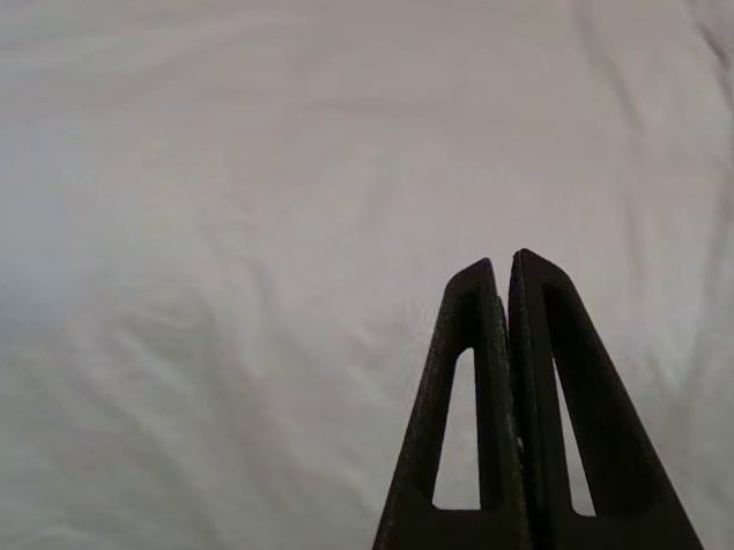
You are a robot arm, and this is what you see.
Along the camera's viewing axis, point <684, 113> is 70.2 centimeters out.
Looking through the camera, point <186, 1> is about 76.8 centimeters away.
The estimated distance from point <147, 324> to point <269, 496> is 16.5 centimeters.
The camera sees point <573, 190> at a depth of 61.2 centimeters.
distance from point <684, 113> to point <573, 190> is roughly 18.2 centimeters
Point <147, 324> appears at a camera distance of 54.8 centimeters.
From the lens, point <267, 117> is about 64.5 centimeters away.
